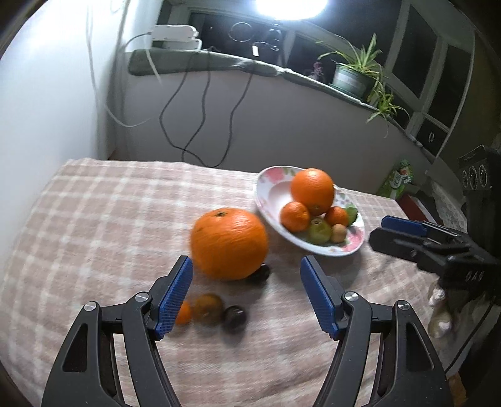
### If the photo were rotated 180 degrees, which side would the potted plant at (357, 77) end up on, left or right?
Left.

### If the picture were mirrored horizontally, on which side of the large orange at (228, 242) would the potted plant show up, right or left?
Left.

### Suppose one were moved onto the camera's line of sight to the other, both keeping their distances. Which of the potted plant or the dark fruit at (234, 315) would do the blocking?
The dark fruit.

